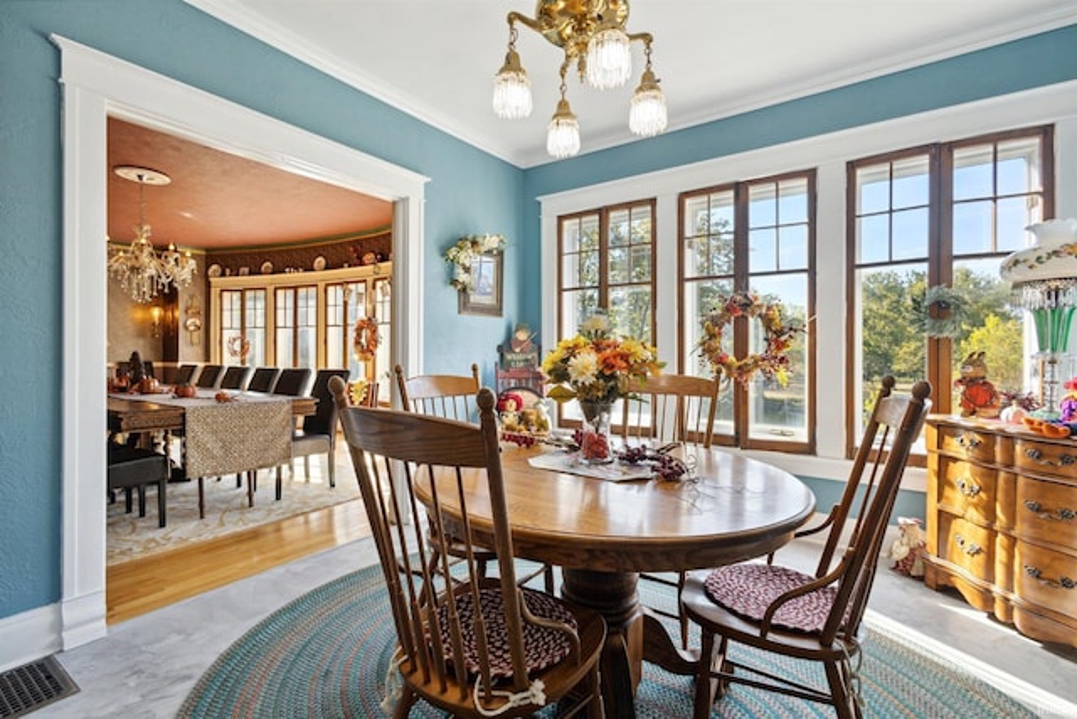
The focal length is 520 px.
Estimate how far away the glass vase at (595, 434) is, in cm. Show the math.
Edge pixels: (595, 401), (595, 462)
True span ≈ 21.6 cm
Apparent span = 462 - 401 = 61 px
Distance = focal length · true span / apparent span = 520 · 21.6 / 61 = 184.1 cm
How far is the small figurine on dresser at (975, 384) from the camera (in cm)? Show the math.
Edge pixels: (974, 351), (985, 417)
True span ≈ 32.5 cm
Apparent span = √((985 - 974)² + (417 - 351)²) = 67 px
Distance = focal length · true span / apparent span = 520 · 32.5 / 67 = 252.2 cm
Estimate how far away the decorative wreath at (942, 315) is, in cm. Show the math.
Edge pixels: (942, 284), (942, 338)
True span ≈ 28.7 cm
Apparent span = 338 - 284 = 54 px
Distance = focal length · true span / apparent span = 520 · 28.7 / 54 = 276.4 cm
